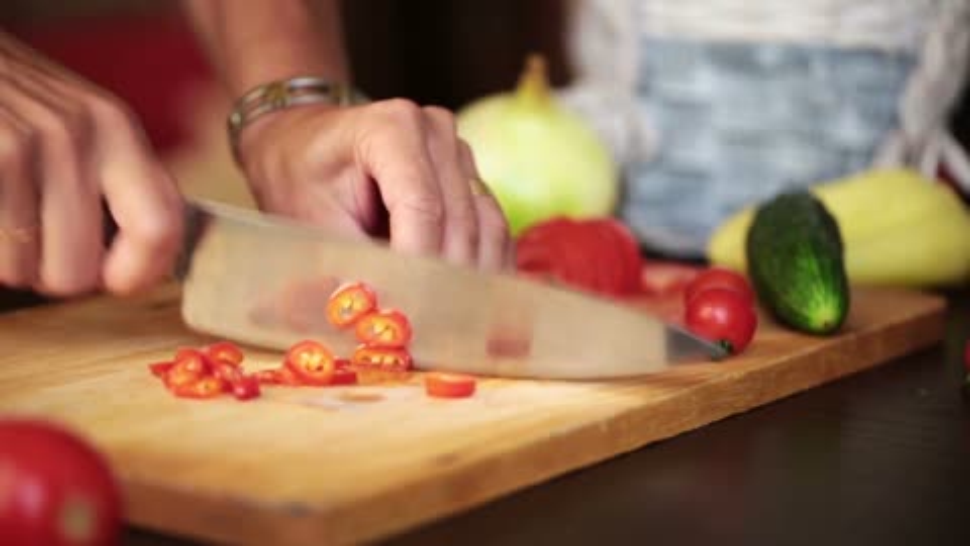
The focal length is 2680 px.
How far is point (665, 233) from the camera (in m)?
1.350
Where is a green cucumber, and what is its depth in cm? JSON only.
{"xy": [799, 263], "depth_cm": 110.0}
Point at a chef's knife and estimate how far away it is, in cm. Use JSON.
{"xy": [427, 290], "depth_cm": 100.1}
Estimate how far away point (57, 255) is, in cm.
94.0
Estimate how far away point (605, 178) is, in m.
1.343
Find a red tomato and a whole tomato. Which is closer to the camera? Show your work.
Red tomato: at (580, 253), depth ≈ 117.8 cm
Whole tomato: at (722, 318), depth ≈ 105.6 cm
Compare the depths: 105.6 < 117.8
Answer: whole tomato
